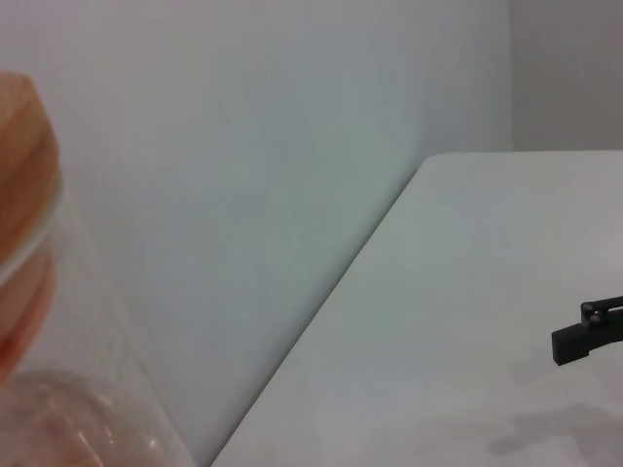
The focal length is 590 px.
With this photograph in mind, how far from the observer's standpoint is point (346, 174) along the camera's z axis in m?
0.600

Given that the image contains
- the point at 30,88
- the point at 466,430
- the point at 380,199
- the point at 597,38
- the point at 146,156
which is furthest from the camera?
the point at 597,38

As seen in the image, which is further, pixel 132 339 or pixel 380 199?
pixel 380 199

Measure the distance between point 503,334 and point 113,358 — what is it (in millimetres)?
303

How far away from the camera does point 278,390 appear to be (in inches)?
18.78

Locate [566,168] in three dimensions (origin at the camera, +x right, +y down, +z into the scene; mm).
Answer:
(304, -79, 698)

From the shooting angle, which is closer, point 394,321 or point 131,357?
point 131,357

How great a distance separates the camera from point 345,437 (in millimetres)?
425

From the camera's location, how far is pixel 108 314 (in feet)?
1.147

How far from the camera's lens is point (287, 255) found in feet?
1.699

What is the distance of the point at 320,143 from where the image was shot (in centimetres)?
55.1

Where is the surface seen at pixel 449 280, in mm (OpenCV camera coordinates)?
(135, 42, 558)

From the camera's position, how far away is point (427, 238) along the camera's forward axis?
24.69 inches

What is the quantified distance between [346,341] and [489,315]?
0.404ft

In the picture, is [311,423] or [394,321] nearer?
[311,423]

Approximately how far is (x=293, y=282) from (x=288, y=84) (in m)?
0.172

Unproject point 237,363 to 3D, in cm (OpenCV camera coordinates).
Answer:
(-5.3, 10.0, 46.6)

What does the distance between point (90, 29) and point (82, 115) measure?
0.150 ft

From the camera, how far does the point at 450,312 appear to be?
0.518 metres

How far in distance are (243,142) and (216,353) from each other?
16.0 cm

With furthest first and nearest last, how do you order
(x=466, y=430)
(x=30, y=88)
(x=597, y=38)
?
(x=597, y=38)
(x=466, y=430)
(x=30, y=88)

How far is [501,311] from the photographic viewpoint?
0.506 metres

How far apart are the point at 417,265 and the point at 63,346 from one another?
0.362 m
